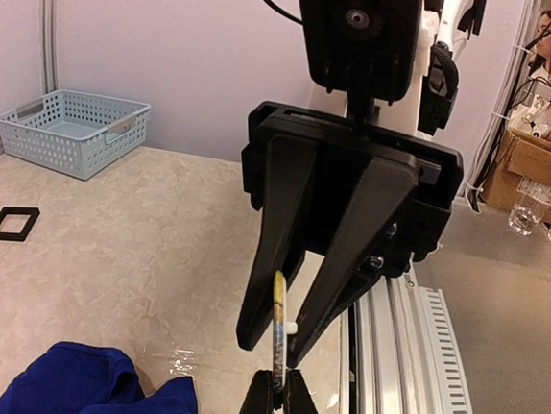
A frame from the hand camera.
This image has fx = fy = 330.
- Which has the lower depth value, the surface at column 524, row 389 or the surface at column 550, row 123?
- the surface at column 524, row 389
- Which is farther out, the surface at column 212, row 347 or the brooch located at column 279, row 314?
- the surface at column 212, row 347
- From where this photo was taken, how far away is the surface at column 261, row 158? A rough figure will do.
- 6 in
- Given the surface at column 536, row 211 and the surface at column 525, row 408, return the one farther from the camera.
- the surface at column 536, row 211
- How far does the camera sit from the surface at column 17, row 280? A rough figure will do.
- 13 in
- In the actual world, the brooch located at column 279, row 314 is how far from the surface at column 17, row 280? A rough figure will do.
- 16 in
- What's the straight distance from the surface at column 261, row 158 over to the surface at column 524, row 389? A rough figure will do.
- 16 in
